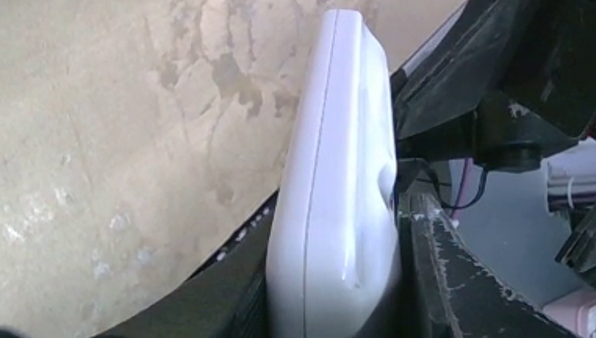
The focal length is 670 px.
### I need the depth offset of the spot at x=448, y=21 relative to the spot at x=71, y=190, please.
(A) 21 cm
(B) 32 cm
B

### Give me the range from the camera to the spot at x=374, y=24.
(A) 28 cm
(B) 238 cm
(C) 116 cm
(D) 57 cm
D

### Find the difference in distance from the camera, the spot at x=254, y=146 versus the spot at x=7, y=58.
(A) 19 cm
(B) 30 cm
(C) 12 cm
C

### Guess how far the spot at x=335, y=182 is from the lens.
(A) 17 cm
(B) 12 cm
B

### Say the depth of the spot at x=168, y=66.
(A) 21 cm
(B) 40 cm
B

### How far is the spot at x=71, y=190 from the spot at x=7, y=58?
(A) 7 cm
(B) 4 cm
A

